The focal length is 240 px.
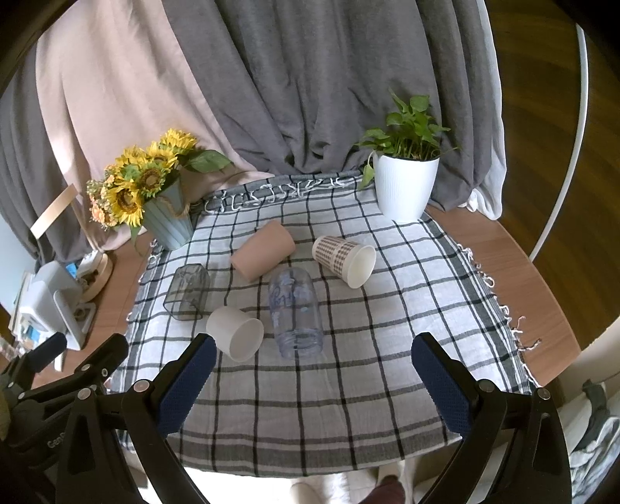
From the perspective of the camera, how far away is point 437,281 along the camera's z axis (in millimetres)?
382

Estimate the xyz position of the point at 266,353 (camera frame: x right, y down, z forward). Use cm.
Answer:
(-7.0, 12.9, 33.3)

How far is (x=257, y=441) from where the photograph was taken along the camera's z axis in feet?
0.796

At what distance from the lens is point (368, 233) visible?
1.591 ft

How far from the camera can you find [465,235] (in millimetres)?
458

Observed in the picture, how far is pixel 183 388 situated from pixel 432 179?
507 millimetres

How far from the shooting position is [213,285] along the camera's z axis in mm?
438

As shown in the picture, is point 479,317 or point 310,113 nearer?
point 479,317

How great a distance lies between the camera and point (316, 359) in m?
0.321

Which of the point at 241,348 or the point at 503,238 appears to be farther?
the point at 503,238

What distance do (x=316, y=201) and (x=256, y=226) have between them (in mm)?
163

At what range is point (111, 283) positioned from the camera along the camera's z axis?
0.494 metres

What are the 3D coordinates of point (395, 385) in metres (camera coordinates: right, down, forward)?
(0.110, 0.159, 0.278)

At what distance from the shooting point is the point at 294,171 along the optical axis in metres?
0.602

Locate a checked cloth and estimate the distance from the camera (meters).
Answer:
(310, 406), 0.273 meters

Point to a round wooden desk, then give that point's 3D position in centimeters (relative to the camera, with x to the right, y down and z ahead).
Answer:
[517, 278], at (42.1, 2.4, 35.9)

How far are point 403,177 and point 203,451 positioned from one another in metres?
0.565

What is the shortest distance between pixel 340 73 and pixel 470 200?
0.433 metres

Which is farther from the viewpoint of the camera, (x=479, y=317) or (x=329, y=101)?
(x=329, y=101)
